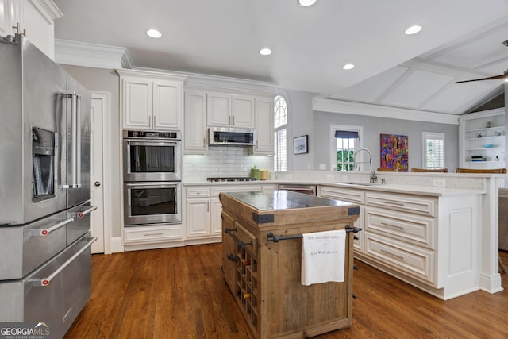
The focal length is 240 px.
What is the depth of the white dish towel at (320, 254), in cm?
148.4
